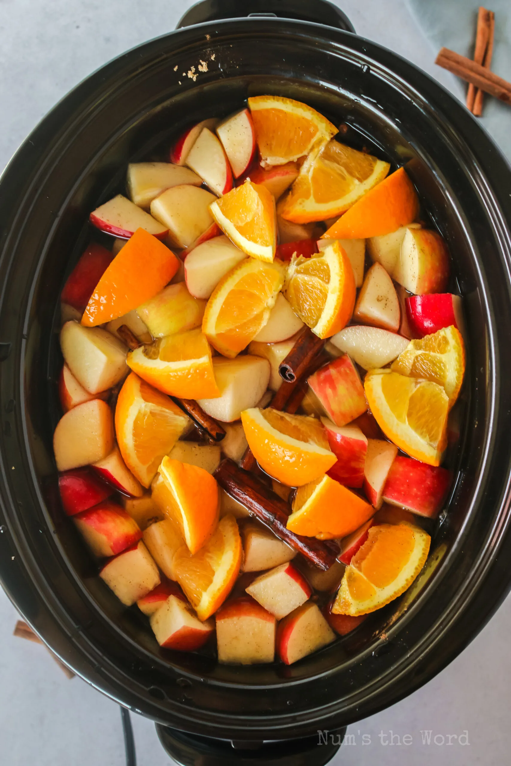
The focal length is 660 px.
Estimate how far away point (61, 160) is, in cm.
31.4
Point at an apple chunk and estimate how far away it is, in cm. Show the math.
Position in the image: (237, 386)
Edges: (212, 416), (259, 357)
Apparent size = sqrt((259 - 212)**2 + (416 - 357)**2) = 75 px
Physical size ~ 3.9 cm
Depth = focal length * physical size / apparent size = 660 * 3.9 / 75 = 34.3 cm
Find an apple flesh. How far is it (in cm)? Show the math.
Position in the image: (245, 632)
Edges: (235, 598), (254, 663)
Apparent size = sqrt((254 - 235)**2 + (663 - 598)**2) = 68 px
Physical size ~ 3.4 cm
Depth = focal length * physical size / apparent size = 660 * 3.4 / 68 = 33.0 cm
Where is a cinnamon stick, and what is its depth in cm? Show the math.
Position in the image: (273, 513)
Edges: (219, 466), (331, 565)
Apparent size = sqrt((331 - 219)**2 + (565 - 466)**2) = 149 px
Physical size ~ 7.6 cm
Depth = focal length * physical size / apparent size = 660 * 7.6 / 149 = 33.7 cm
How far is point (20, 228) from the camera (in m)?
0.313
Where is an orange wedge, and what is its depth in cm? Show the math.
Position in the image: (146, 427)
Edges: (144, 381), (148, 486)
Apparent size = sqrt((148 - 144)**2 + (486 - 381)**2) = 105 px
Physical size ~ 5.2 cm
Depth = focal length * physical size / apparent size = 660 * 5.2 / 105 = 32.7 cm
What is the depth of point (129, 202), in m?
0.342
